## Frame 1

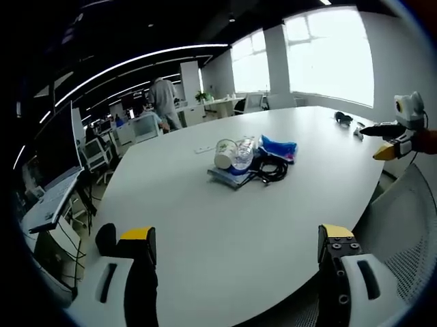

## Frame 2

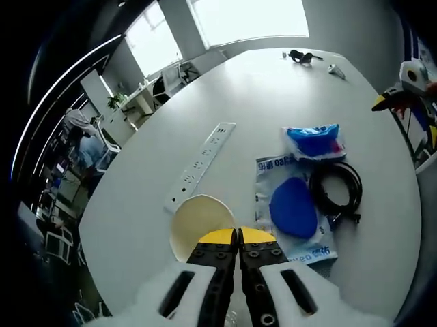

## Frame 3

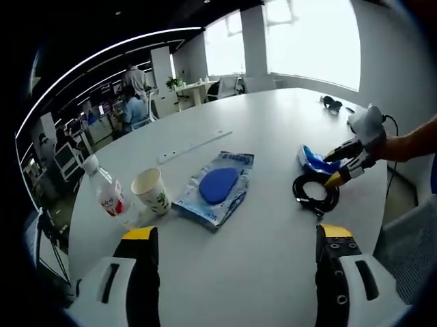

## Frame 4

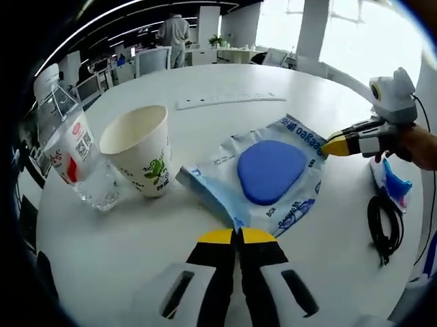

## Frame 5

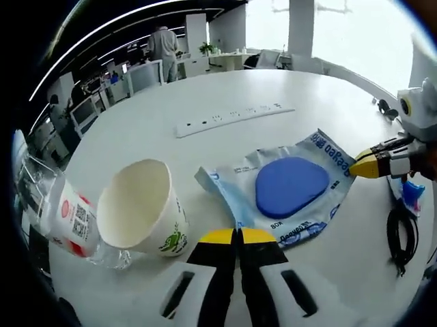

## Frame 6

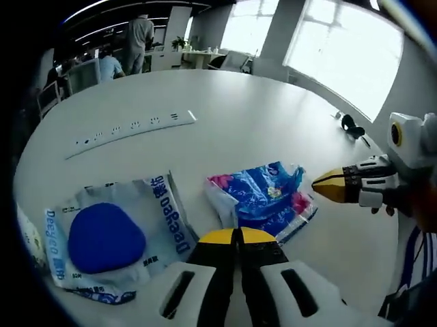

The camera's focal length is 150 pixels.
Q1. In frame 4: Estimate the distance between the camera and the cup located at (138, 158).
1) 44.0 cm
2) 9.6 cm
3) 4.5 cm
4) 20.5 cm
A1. 2

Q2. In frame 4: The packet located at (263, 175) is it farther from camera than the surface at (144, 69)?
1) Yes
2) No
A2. 2

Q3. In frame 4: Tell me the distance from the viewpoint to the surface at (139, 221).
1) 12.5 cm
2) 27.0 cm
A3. 1

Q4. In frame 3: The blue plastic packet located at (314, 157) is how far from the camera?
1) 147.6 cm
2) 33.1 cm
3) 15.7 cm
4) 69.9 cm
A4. 2

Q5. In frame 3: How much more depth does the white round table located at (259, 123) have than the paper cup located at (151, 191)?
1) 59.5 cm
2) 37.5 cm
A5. 2

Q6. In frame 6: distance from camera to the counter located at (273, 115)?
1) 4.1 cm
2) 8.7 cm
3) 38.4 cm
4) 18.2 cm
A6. 3

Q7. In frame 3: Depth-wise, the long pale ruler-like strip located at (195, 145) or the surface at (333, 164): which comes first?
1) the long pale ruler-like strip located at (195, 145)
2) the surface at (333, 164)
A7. 2

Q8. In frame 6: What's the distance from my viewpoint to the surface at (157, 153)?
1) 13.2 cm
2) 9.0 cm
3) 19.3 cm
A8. 3

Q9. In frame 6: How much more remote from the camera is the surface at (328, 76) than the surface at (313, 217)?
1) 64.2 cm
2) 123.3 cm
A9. 2

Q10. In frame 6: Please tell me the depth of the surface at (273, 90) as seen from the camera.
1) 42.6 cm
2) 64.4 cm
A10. 2

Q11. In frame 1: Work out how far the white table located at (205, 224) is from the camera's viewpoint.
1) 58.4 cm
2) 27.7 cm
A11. 2

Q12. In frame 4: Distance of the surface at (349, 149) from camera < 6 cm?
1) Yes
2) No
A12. 2

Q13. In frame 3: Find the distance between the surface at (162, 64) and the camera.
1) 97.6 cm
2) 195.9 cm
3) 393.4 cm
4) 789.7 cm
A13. 3

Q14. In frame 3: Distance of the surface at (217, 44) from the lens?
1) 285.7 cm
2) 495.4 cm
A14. 1

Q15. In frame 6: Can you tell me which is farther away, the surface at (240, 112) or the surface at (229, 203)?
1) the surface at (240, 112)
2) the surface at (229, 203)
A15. 1

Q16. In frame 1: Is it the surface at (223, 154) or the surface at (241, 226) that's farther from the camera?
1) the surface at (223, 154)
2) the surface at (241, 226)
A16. 1

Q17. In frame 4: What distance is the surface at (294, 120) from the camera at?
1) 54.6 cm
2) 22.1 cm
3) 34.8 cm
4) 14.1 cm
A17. 2

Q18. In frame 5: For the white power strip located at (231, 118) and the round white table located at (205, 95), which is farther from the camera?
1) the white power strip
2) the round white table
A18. 2

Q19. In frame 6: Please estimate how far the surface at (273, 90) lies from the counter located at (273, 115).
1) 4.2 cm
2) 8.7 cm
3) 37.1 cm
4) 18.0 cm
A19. 3

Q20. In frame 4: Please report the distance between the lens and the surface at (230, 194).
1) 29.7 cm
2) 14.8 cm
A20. 2

